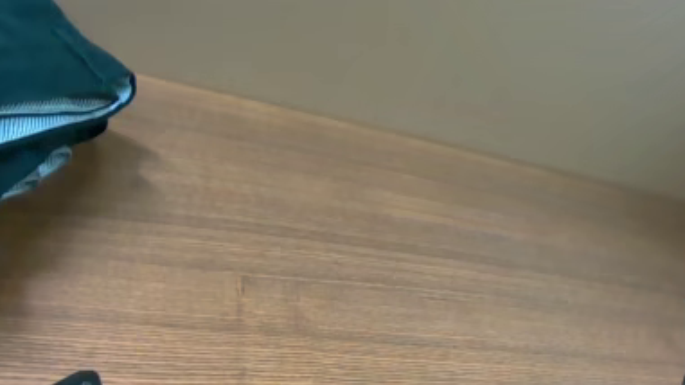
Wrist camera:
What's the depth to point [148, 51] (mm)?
573
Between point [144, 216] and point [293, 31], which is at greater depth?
point [293, 31]
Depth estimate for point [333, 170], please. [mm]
541
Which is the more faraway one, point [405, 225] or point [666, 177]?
point [666, 177]
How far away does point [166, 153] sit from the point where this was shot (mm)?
475
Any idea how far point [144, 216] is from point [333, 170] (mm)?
191
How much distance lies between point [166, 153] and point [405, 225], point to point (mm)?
203
